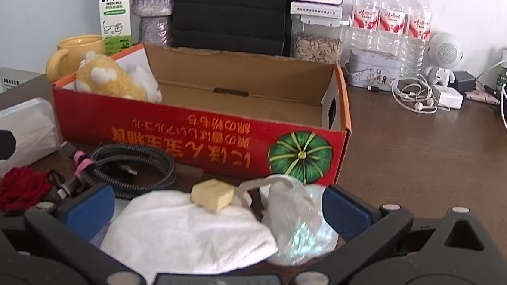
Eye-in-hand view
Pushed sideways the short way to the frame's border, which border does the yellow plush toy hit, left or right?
left
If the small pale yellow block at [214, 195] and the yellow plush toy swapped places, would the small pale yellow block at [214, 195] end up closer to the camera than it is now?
no
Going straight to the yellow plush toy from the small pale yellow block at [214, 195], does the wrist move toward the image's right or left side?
left
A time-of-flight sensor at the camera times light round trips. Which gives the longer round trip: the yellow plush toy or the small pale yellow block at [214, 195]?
the yellow plush toy
